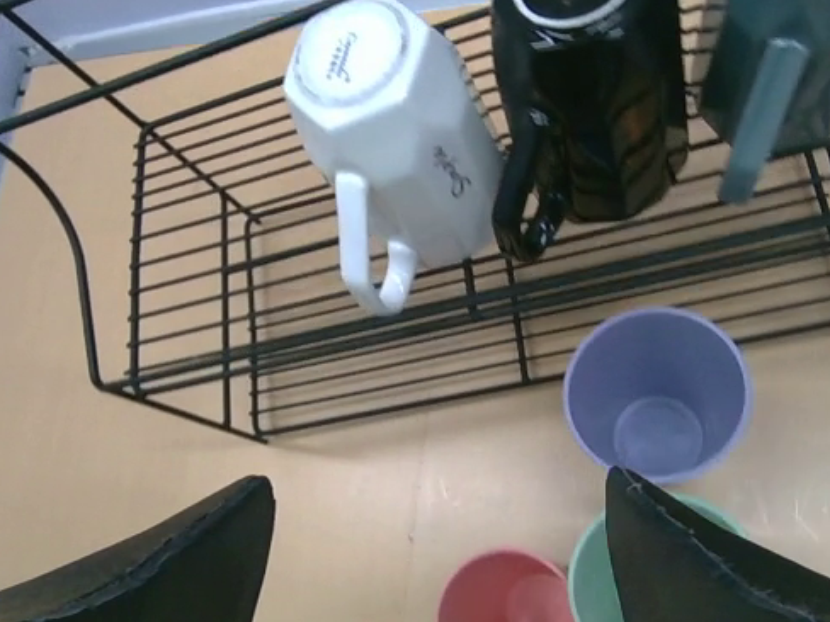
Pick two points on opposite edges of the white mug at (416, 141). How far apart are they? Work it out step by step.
Physical size: about 7.2 cm
Opposite edges: (322, 172), (485, 120)
Apparent size = sqrt((485 - 322)^2 + (172 - 120)^2) = 171 px
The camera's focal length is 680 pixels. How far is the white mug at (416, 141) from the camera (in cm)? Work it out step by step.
Depth = focal length * physical size / apparent size = 680 * 7.2 / 171 = 28.6 cm
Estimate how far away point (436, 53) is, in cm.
25.5
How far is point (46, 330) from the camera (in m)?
0.621
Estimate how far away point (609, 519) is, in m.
0.146
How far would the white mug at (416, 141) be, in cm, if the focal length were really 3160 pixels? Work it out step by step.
Depth = focal length * physical size / apparent size = 3160 * 7.2 / 171 = 133.1 cm
